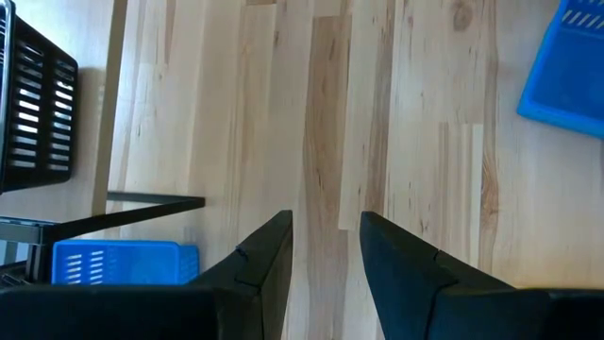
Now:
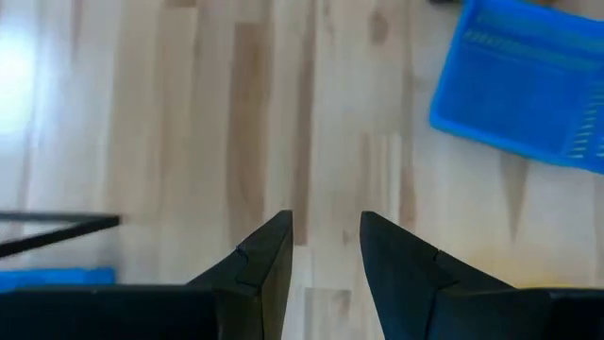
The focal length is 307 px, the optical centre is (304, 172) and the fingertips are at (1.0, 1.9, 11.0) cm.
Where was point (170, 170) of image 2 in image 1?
[249, 158]
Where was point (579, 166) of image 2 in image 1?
out of view
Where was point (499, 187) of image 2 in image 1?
[599, 179]
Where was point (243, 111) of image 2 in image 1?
[320, 103]
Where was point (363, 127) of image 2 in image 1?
[442, 116]
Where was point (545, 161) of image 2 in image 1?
out of view
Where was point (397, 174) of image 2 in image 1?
[479, 164]
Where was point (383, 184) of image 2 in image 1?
[463, 174]
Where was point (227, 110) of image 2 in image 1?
[305, 102]
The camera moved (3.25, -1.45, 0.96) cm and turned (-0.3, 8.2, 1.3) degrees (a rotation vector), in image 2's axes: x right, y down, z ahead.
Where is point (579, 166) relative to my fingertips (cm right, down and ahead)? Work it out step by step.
Same point in image 1: out of view, so can't triangulate
Estimated depth ≈ 25.2 cm
Right of the camera ≈ 23.0 cm
Down from the camera ≈ -0.5 cm
Offset = (right, down, depth) - fingertips = (23.0, -0.5, 25.2) - (1.0, 1.9, 11.0) = (22.0, -2.4, 14.2) cm
Between the fingers? no
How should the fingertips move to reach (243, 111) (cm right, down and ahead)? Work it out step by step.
Same point in image 1: (320, 103)
Lens distortion: small
Corrected for the turn = (320, 103) rotated by (0.3, -8.2, -1.3) degrees = (274, 101)
Disparity in x = 274 - 243 = 31 px
Pixels from centre = 274 - 304 = -30 px
Depth = (focal length × move right - pixels from centre × move ahead) / disparity = (307 × 3.25 - (-30) × 0.96) / 31 = (997.75 - (-28.8)) / 31 = 1026.55 / 31 = 33.1 cm
Right of the camera = (x - centre x) × depth / focal length = (243 - 304) × 33.1 / 307 = -6.6 cm
Down from the camera = (y - centre y) × depth / focal length = (111 - 172) × 33.1 / 307 = -6.6 cm
Offset = (right, down, depth) - fingertips = (-6.6, -6.6, 33.1) - (1.0, 1.9, 11.0) = (-7.6, -8.5, 22.1) cm
Between the fingers? no
